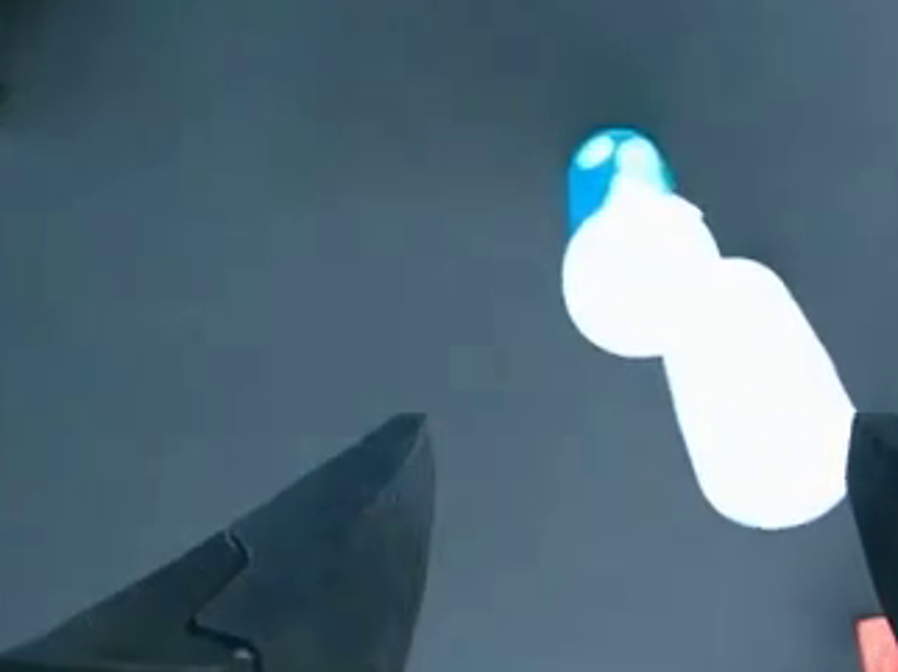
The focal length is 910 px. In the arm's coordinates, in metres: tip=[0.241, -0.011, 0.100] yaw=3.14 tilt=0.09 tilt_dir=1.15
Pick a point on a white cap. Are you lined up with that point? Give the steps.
White cap: pixel (620, 202)
Where the gripper would land: (644, 256)
Offset right in the image ≈ -0.004 m
Offset up in the image ≈ 0.007 m
Image right, in the arm's axes = (cos(yaw), sin(yaw)) = (cos(3.14), sin(3.14)) = (-1.000, 0.002)
Image up, in the arm's axes = (-sin(yaw), cos(yaw)) = (-0.002, -1.000)
Move = offset right × image right + offset up × image up = -0.004 × (-1.000, 0.002) + 0.007 × (-0.002, -1.000) = (0.004, -0.007) m
Target = tip + move = (0.241, -0.011) + (0.004, -0.007) = (0.245, -0.018) m
Distance to move = √(0.004² + (-0.007)²) = 0.008 m
Lined up (within 0.02 m)? 0.008 < 0.02, so yes
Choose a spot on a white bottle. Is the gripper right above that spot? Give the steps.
White bottle: pixel (765, 414)
Where the gripper would land: (644, 256)
Offset right in the image ≈ 0.021 m
Offset up in the image ≈ -0.021 m
Image right, in the arm's axes = (cos(yaw), sin(yaw)) = (cos(3.14), sin(3.14)) = (-1.000, 0.002)
Image up, in the arm's axes = (-sin(yaw), cos(yaw)) = (-0.002, -1.000)
Move = offset right × image right + offset up × image up = 0.021 × (-1.000, 0.002) + (-0.021) × (-0.002, -1.000) = (-0.021, 0.021) m
Target = tip + move = (0.241, -0.011) + (-0.021, 0.021) = (0.220, 0.010) m
Distance to move = √((-0.021)² + 0.021²) = 0.030 m
Lined up (within 0.02 m)? 0.030 ≥ 0.02, so no
